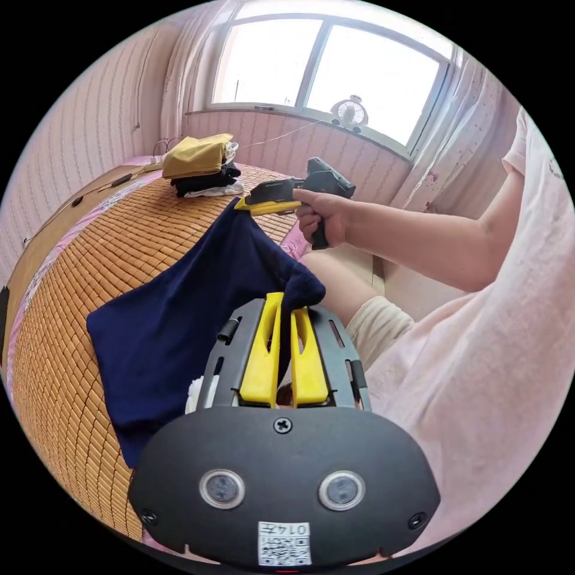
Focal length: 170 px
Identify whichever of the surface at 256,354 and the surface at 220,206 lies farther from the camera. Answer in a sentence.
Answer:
Out of the surface at 256,354 and the surface at 220,206, the one further from the camera is the surface at 220,206.
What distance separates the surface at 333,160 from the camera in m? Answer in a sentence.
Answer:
Relative to the camera, the surface at 333,160 sits at a depth of 0.955 m.
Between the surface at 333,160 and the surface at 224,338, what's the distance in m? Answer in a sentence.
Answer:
From the surface at 333,160 to the surface at 224,338 it is 1.347 m.
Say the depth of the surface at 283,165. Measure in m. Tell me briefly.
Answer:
The surface at 283,165 is at a depth of 1.090 m.
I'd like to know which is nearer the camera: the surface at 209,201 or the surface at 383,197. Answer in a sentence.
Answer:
Looking at the surface at 209,201 and the surface at 383,197, the camera sits closer to the surface at 209,201.
